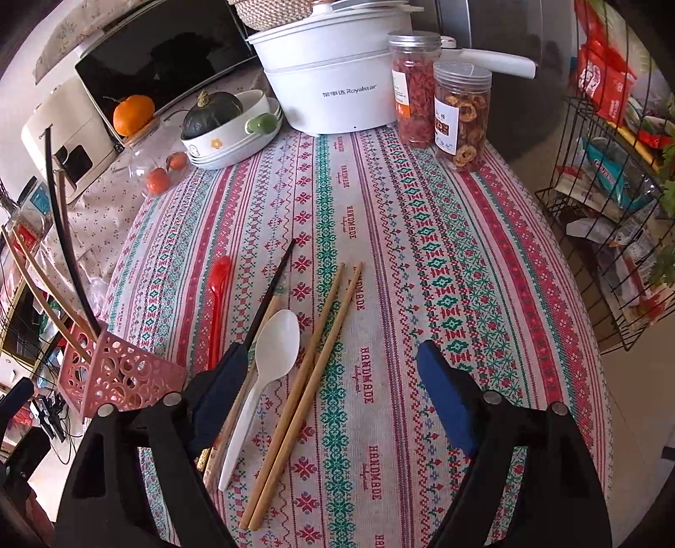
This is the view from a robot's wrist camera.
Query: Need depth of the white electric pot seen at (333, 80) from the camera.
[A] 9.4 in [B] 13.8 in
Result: A
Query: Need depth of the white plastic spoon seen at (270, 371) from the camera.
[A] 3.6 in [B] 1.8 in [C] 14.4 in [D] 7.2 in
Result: D
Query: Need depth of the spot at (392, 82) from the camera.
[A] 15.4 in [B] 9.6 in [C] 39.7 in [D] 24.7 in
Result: B
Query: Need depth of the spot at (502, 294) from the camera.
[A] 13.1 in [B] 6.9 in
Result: B
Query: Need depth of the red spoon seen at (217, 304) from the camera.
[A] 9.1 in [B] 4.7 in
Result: A
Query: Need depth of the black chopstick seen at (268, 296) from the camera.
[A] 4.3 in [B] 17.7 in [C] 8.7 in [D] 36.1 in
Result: C
